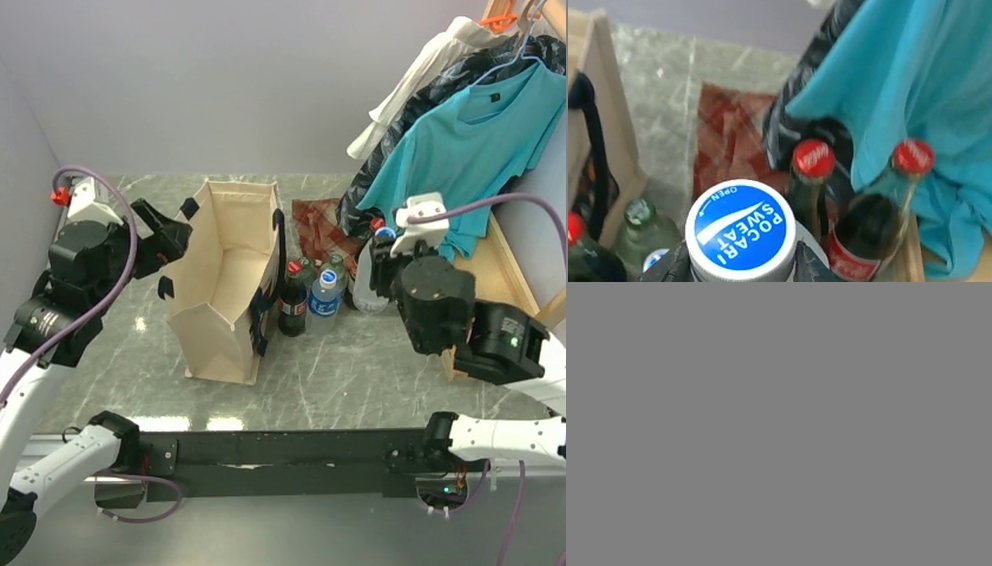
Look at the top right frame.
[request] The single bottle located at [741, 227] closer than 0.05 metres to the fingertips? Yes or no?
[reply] Yes
